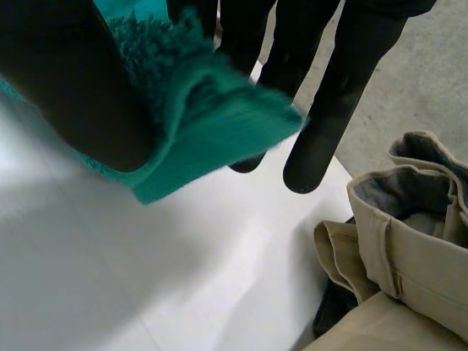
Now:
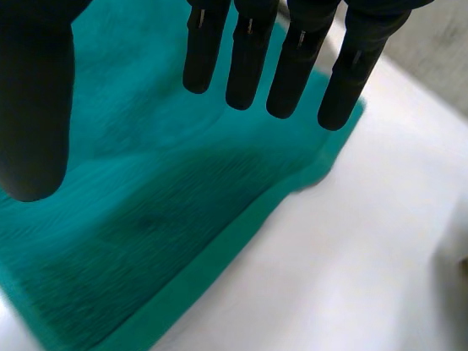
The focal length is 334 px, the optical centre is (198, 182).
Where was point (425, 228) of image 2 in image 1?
[293, 207]
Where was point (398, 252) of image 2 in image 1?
[269, 214]
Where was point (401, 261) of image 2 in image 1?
[270, 221]
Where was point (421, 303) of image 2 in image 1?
[281, 255]
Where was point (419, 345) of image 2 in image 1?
[273, 283]
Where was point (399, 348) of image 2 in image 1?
[257, 279]
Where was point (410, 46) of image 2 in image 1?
[304, 86]
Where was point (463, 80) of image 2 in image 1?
hidden
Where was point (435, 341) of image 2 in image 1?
[287, 284]
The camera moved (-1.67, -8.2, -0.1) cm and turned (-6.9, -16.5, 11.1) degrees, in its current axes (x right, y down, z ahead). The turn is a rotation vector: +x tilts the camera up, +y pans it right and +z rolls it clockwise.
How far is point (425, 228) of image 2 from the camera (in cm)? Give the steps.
Same point in image 1: (293, 207)
Lens distortion: small
Without the rotation = (293, 207) rotated by (6.9, 16.5, -11.1) degrees = (409, 136)
Disparity in y = 136 − 228 = -92 px
Pixels from centre = 136 − 182 = -46 px
Depth = (focal length × move down − pixels from centre × move ahead) ÷ disparity = (334 × (-8.2) − (-46) × (-0.1)) ÷ (-92) = (-2738.8 − 4.6) ÷ (-92) = -2743.4 ÷ (-92) = 29.8 cm
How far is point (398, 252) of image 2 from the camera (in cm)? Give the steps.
Same point in image 1: (269, 214)
Lens distortion: small
Without the rotation = (269, 214) rotated by (6.9, 16.5, -11.1) degrees = (380, 149)
Disparity in y = 149 − 252 = -103 px
Pixels from centre = 149 − 182 = -33 px
Depth = (focal length × move down − pixels from centre × move ahead) ÷ disparity = (334 × (-8.2) − (-33) × (-0.1)) ÷ (-103) = (-2738.8 − 3.3) ÷ (-103) = -2742.1 ÷ (-103) = 26.6 cm
